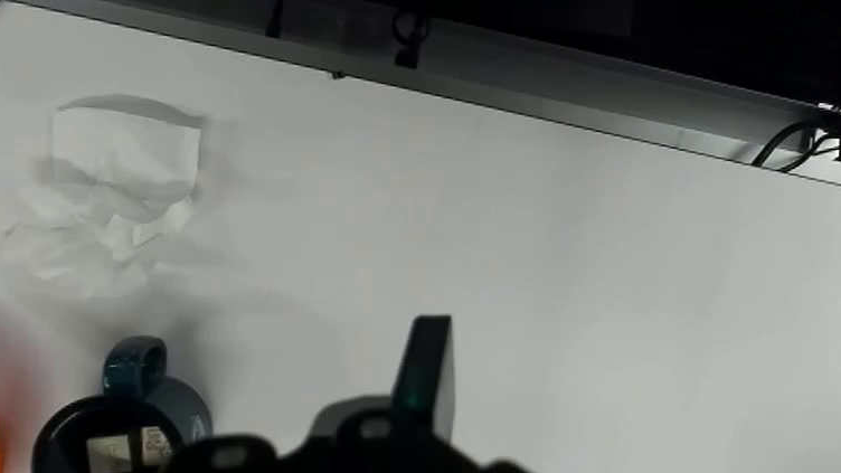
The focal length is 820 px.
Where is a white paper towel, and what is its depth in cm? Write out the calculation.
Position in the image: (110, 195)
Opposite edges: (68, 294), (143, 116)
Span in pixels = sqrt((143 - 68)**2 + (294 - 116)**2) = 193 px
Real span ~ 15.8 cm
Distance = focal length * real span / span in pixels = 820 * 15.8 / 193 = 67.1 cm
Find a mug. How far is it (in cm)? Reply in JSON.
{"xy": [110, 437], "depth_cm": 57.2}
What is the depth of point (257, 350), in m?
0.679
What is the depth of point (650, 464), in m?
0.719
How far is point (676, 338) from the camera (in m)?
0.719
